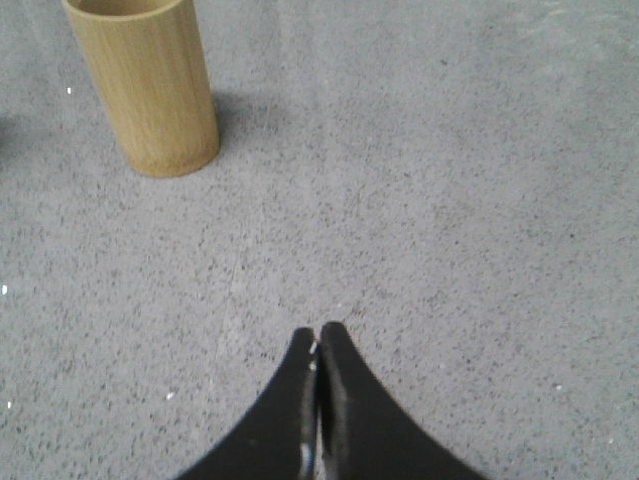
Estimate depth: the bamboo holder at 145,83. [inches] Spell it out.
Answer:
thirteen inches
Could you estimate how much farther point 590,307 is from the camera than point 277,380, in inches? Spell it out.
Answer:
nine inches
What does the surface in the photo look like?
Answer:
Grey and speckled, like stone
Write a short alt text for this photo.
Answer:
Bamboo-like cup and dark gripper over speckled grey surface
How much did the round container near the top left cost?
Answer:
The photo doesn't show its price, so I can't tell.
I wonder if point 522,26 is further away from the camera than point 593,302.
Answer:
yes
Depth reading at point 334,81, in inches? Spell it out.
Answer:
nineteen inches
